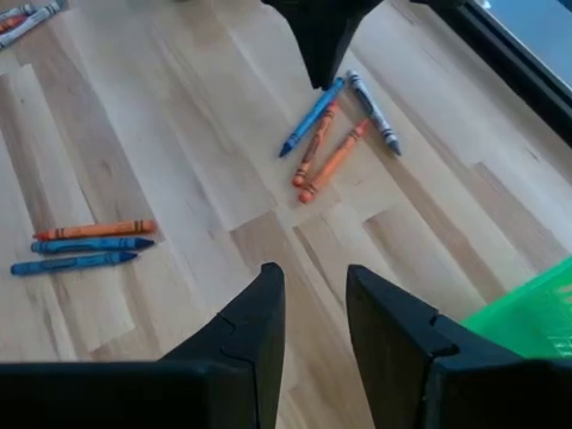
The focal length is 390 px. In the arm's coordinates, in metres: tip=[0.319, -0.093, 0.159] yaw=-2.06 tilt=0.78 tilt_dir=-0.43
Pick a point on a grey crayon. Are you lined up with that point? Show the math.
Grey crayon: at (360, 88)
Where the gripper would land if lowered vertically: (313, 342)
Offset right in the picture ≈ 0.046 m
Offset up in the picture ≈ 0.207 m
Picture right, in the arm's axes = (cos(yaw), sin(yaw)) = (cos(-2.06), sin(-2.06)) = (-0.470, -0.883)
Picture up, in the arm's axes = (-sin(yaw), cos(yaw)) = (0.883, -0.470)
Move = offset right * picture right + offset up * picture up = 0.046 * (-0.470, -0.883) + 0.207 * (0.883, -0.470) = (0.161, -0.138) m
Goal = tip + move = (0.319, -0.093) + (0.161, -0.138) = (0.480, -0.231) m
Distance to move = sqrt(0.161^2 + (-0.138)^2) = 0.212 m
Lined up (within 0.02 m)? 0.212 >= 0.02, so no
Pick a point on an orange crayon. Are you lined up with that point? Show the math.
Orange crayon: at (341, 154)
Where the gripper would land if lowered vertically: (313, 342)
Offset right in the picture ≈ 0.026 m
Offset up in the picture ≈ 0.143 m
Picture right, in the arm's axes = (cos(yaw), sin(yaw)) = (cos(-2.06), sin(-2.06)) = (-0.470, -0.883)
Picture up, in the arm's axes = (-sin(yaw), cos(yaw)) = (0.883, -0.470)
Move = offset right * picture right + offset up * picture up = 0.026 * (-0.470, -0.883) + 0.143 * (0.883, -0.470) = (0.114, -0.090) m
Goal = tip + move = (0.319, -0.093) + (0.114, -0.090) = (0.433, -0.183) m
Distance to move = sqrt(0.114^2 + (-0.090)^2) = 0.145 m
Lined up (within 0.02 m)? 0.145 >= 0.02, so no
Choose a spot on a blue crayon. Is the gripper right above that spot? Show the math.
Blue crayon: at (330, 95)
Where the gripper would land if lowered vertically: (313, 342)
Offset right in the picture ≈ 0.021 m
Offset up in the picture ≈ 0.201 m
Picture right, in the arm's axes = (cos(yaw), sin(yaw)) = (cos(-2.06), sin(-2.06)) = (-0.470, -0.883)
Picture up, in the arm's axes = (-sin(yaw), cos(yaw)) = (0.883, -0.470)
Move = offset right * picture right + offset up * picture up = 0.021 * (-0.470, -0.883) + 0.201 * (0.883, -0.470) = (0.168, -0.113) m
Goal = tip + move = (0.319, -0.093) + (0.168, -0.113) = (0.487, -0.206) m
Distance to move = sqrt(0.168^2 + (-0.113)^2) = 0.202 m
Lined up (within 0.02 m)? 0.202 >= 0.02, so no
